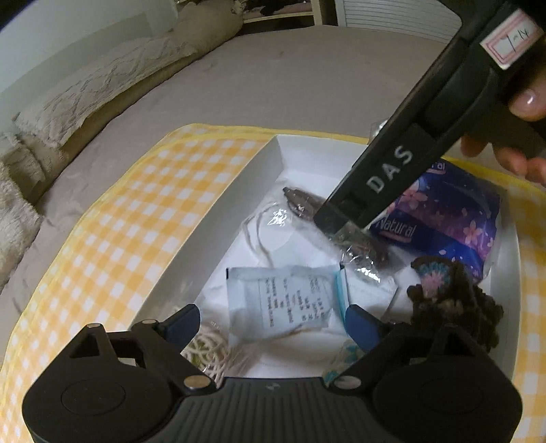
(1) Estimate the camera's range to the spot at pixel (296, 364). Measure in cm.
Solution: Measured from the camera, the spot at pixel (296, 364) is 18.2 cm away.
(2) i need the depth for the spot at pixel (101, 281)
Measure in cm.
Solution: The camera sees the spot at pixel (101, 281) at a depth of 27.4 cm.
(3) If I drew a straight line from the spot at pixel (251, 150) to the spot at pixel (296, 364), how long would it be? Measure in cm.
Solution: The distance separating the spot at pixel (251, 150) and the spot at pixel (296, 364) is roughly 30.5 cm.
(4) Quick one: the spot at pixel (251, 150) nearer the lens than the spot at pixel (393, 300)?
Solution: No
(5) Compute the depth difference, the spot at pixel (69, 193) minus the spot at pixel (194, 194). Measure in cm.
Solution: The distance from the camera to the spot at pixel (69, 193) exceeds that to the spot at pixel (194, 194) by 11.9 cm.
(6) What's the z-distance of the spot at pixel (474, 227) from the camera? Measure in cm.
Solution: The depth at the spot at pixel (474, 227) is 16.0 cm.
